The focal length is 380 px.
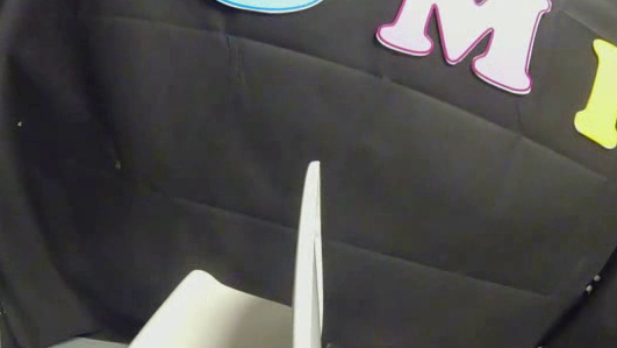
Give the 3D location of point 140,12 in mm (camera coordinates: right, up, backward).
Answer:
(-399, 449, -741)

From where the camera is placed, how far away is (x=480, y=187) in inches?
32.82

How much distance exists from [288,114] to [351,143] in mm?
155

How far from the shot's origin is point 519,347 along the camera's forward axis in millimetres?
1012

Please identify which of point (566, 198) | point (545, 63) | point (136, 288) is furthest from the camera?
point (136, 288)

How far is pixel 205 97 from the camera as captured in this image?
79.9 cm

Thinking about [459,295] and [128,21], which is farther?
[459,295]

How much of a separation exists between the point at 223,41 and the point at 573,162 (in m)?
0.920

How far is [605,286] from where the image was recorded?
979 millimetres

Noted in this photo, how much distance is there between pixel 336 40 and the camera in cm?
75.7

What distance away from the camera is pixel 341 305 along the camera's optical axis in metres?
0.941

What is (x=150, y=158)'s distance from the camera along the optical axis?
84.3 cm

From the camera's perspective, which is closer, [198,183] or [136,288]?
[198,183]

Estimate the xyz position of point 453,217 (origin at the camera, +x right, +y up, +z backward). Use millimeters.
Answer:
(353, -115, -857)

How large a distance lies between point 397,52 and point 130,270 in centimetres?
94.5

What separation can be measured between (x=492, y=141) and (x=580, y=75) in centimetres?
34.1

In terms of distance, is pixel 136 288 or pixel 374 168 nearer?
pixel 374 168

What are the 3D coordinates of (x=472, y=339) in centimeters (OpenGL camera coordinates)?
(51.4, -58.4, -98.3)

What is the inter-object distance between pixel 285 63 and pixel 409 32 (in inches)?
11.04

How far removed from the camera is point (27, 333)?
105.4 centimetres

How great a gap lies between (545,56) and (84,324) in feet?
5.602

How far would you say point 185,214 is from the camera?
2.895 feet

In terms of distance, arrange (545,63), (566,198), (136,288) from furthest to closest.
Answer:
(136,288) → (566,198) → (545,63)
